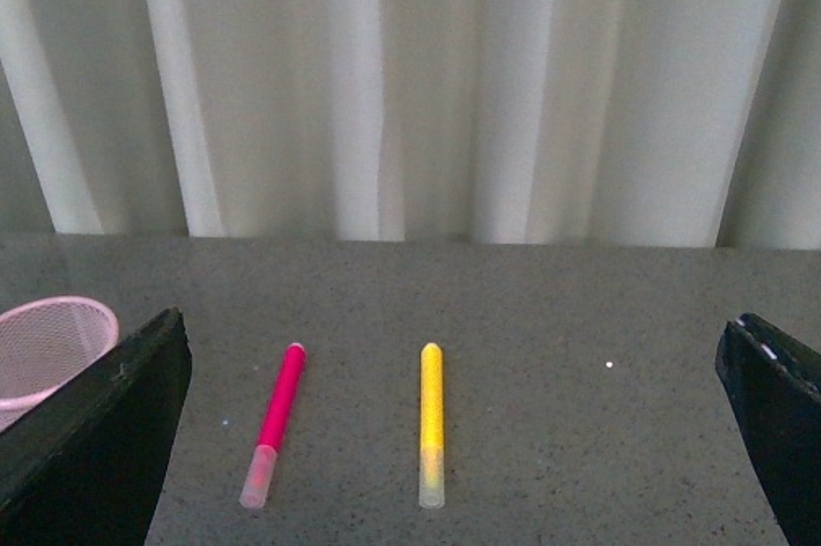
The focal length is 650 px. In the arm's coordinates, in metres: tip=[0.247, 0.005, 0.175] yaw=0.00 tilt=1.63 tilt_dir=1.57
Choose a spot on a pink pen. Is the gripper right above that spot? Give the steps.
Pink pen: pixel (272, 431)
Going straight down, the gripper lands: below the image
Error right in the image ≈ -0.095 m
Error up in the image ≈ 0.233 m
Image right, in the arm's axes = (cos(yaw), sin(yaw)) = (cos(0.00), sin(0.00)) = (1.000, 0.000)
Image up, in the arm's axes = (-sin(yaw), cos(yaw)) = (0.000, 1.000)
Move = error right × image right + error up × image up = -0.095 × (1.000, 0.000) + 0.233 × (0.000, 1.000) = (-0.095, 0.233) m
New position = tip + move = (0.247, 0.005) + (-0.095, 0.233) = (0.152, 0.238) m
Distance to move = √((-0.095)² + 0.233²) = 0.252 m
Lined up (within 0.02 m)? 0.252 ≥ 0.02, so no
